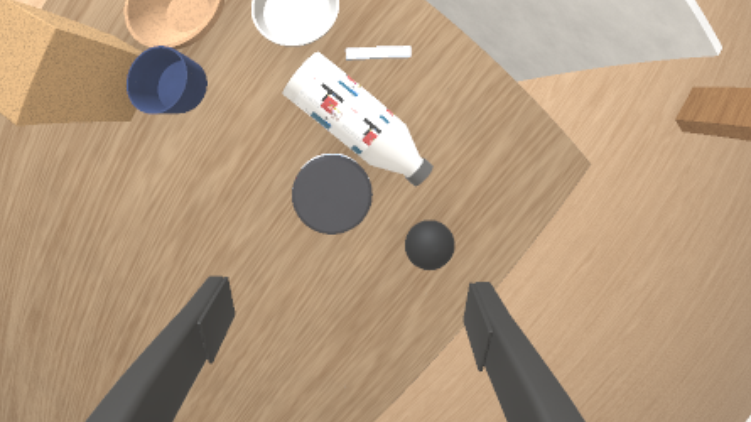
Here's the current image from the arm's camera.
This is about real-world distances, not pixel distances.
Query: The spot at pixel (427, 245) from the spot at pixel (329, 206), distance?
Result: Approximately 11 cm.
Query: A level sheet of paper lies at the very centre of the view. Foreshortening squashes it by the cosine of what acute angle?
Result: Approximately 14 degrees.
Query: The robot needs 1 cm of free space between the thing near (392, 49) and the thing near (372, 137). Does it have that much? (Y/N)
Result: Y.
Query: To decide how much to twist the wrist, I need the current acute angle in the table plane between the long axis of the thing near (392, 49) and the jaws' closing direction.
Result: Approximately 6 degrees.
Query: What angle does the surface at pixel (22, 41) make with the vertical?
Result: Approximately 90 degrees.
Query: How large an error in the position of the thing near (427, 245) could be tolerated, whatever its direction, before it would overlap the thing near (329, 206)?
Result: Approximately 5 cm.
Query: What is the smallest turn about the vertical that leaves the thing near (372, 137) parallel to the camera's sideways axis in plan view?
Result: Approximately 40 degrees.
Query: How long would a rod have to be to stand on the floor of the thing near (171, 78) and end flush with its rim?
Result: Approximately 7 cm.
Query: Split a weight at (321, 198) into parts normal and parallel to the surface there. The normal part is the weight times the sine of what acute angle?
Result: Approximately 90 degrees.
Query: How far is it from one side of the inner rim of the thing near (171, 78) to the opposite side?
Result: Approximately 6 cm.
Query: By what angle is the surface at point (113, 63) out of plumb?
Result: Approximately 0 degrees.
